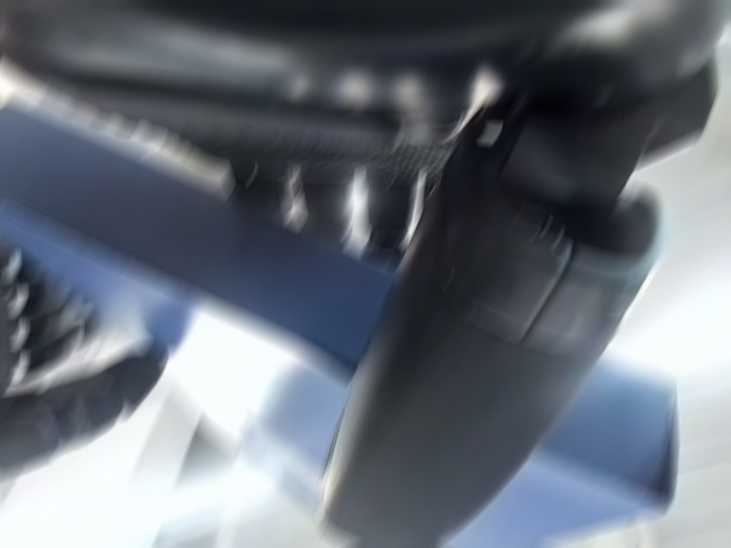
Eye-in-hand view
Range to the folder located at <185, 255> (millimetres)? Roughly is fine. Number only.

111

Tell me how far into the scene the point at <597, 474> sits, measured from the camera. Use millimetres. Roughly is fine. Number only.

93

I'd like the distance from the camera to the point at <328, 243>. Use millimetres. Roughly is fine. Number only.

116

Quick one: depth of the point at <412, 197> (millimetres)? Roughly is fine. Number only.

134

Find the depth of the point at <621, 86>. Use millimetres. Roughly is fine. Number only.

47

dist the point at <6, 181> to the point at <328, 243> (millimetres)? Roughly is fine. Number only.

90

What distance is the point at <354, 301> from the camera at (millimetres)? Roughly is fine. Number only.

107

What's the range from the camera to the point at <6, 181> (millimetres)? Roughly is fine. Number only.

119

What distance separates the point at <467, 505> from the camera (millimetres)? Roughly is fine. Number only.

70

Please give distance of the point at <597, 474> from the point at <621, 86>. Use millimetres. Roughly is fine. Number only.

88

